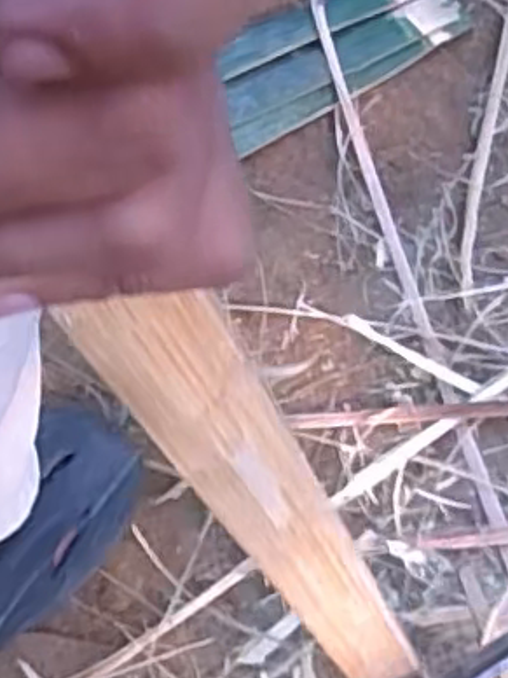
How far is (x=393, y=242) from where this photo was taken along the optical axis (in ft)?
2.281

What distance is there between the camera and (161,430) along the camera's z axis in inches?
9.01

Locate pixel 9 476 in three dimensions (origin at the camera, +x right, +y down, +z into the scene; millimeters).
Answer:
(-117, 65, 484)

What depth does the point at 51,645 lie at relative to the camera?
0.607 m

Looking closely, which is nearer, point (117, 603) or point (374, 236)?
point (117, 603)

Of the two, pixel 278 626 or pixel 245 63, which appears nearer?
pixel 278 626

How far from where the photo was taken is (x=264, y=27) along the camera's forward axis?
74.9 cm

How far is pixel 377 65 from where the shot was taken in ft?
2.467

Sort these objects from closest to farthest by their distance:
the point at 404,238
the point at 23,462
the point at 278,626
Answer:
the point at 23,462, the point at 278,626, the point at 404,238

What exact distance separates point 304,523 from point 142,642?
1.107ft

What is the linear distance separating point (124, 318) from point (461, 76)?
632 mm

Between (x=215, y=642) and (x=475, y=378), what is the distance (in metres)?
0.235

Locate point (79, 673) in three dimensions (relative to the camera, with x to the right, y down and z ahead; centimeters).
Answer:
(-10.2, 19.5, 59.4)

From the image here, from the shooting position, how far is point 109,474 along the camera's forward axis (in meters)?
0.609

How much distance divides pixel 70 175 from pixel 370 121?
0.633 m

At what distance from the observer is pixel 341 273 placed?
694 mm

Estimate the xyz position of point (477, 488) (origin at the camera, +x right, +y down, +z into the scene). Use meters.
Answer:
(0.139, 0.093, 0.630)

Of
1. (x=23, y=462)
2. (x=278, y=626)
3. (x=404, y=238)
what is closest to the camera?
(x=23, y=462)

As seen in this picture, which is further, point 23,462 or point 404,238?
point 404,238

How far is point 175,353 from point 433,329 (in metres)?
0.478

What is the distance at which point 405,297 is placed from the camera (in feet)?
2.198

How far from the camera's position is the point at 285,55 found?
2.436 feet

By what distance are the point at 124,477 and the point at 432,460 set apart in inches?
7.57
